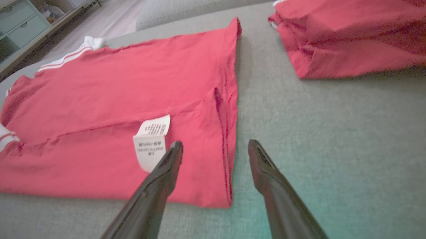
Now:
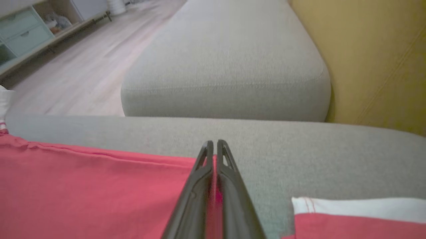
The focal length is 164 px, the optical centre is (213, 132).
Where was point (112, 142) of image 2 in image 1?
[146, 29]
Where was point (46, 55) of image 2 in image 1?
[45, 47]
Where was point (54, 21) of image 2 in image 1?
[48, 11]
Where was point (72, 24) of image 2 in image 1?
[65, 12]
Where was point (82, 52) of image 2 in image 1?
[80, 37]
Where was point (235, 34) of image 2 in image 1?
out of view
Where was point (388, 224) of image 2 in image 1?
out of view
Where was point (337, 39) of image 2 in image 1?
out of view
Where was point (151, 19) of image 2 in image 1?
out of view
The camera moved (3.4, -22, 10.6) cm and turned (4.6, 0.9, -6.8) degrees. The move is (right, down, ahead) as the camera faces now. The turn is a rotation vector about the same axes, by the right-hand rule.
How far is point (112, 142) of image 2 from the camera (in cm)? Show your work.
Match in image 1: (146, 29)
Lens distortion: small
Without the rotation = (146, 29) rotated by (-4.6, -0.9, 6.8) degrees = (158, 39)
Parallax in y = 39 - 142 = -103 px
Pixels from centre = 39 - 132 = -93 px
Depth = (focal length * move down - pixels from centre * move ahead) / parallax = (164 * (-22) - (-93) * 10.6) / (-103) = (-3608 - (-985.8)) / (-103) = -2622.2 / (-103) = 25.5 cm
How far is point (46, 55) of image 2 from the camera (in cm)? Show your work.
Match in image 1: (45, 47)
Lens distortion: too large to triangulate
Depth ≈ 183.6 cm
